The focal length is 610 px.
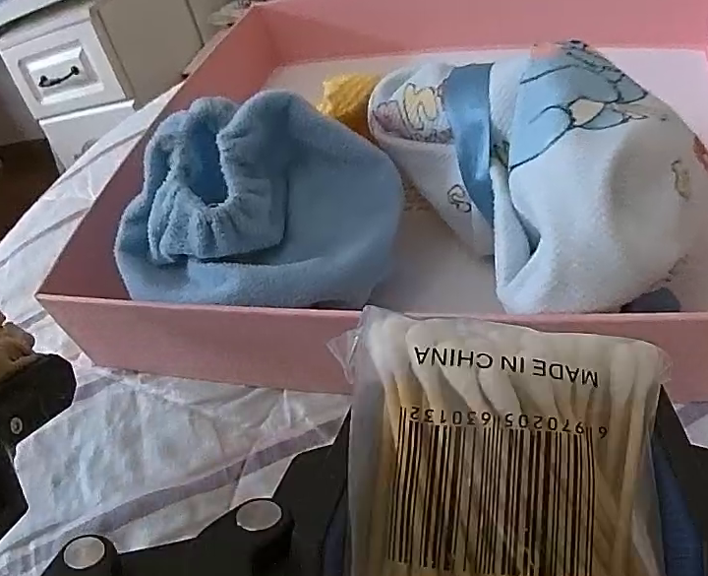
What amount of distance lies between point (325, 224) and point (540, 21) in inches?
8.09

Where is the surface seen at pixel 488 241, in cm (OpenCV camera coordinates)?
(4.9, -1.7, 22.1)

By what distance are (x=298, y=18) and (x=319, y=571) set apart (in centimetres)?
36.6

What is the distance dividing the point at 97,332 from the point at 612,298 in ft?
0.63

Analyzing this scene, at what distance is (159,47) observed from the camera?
113.3cm

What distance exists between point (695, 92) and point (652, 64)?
3.7cm

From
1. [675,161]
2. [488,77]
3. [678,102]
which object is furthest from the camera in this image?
[678,102]

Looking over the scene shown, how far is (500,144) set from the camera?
194 millimetres

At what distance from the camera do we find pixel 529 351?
3.78 inches

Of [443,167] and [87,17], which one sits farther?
[87,17]

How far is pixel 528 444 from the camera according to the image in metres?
0.09

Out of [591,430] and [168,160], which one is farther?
[168,160]

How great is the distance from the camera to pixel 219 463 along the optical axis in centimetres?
21.3

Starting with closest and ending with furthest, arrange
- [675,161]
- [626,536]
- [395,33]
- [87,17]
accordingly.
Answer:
1. [626,536]
2. [675,161]
3. [395,33]
4. [87,17]

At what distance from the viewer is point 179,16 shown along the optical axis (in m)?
1.17

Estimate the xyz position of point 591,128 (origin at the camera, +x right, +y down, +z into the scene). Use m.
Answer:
(0.067, -0.046, 0.161)

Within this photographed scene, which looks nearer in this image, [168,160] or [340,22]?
[168,160]

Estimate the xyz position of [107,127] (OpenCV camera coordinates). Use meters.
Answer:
(-0.520, -0.309, 1.148)

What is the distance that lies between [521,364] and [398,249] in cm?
15.9

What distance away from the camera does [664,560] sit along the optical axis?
7.9 centimetres

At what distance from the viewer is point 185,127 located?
0.22 metres

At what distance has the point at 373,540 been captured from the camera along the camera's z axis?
0.289 ft

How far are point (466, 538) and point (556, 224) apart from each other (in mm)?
98
